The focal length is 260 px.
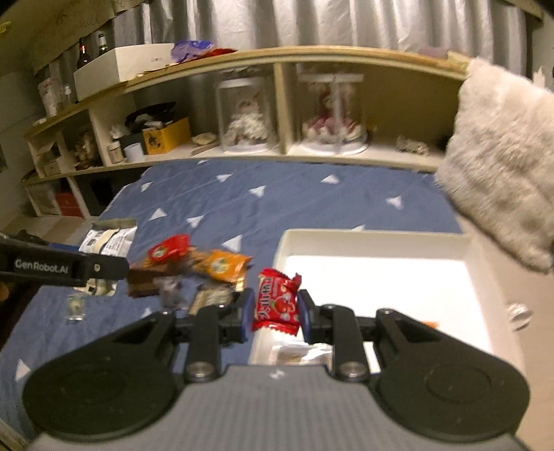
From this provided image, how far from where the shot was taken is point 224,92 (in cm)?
63.5

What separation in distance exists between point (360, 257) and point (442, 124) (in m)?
0.680

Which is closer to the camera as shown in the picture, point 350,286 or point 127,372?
point 127,372

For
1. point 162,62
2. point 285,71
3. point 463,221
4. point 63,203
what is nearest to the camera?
point 463,221

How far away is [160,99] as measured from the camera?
3.020ft

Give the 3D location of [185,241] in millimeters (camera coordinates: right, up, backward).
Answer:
(-149, -9, -405)

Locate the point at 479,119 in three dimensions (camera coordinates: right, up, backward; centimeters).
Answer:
(42.7, 24.5, -37.5)

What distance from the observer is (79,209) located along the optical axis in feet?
3.446

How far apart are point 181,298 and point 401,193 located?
48.3 cm

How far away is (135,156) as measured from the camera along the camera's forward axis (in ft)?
2.647

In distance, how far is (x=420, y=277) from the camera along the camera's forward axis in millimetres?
361

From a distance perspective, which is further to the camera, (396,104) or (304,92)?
(396,104)

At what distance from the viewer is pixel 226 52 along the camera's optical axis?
0.604 metres

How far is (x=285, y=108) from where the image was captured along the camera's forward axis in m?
0.608

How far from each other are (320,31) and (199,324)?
0.952 meters

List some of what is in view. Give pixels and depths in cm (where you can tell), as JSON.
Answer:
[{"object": "red packet", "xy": [168, 248], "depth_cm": 39.3}, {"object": "fluffy white cushion", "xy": [502, 167]}, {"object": "brown bar", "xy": [144, 279], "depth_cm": 36.3}, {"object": "orange pack", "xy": [222, 265], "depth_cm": 38.8}, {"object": "box", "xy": [374, 238], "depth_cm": 38.4}, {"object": "small red candy wrapper", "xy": [277, 302], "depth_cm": 13.4}]

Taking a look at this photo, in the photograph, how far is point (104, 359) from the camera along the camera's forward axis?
52 mm

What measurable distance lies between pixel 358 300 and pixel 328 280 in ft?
0.189
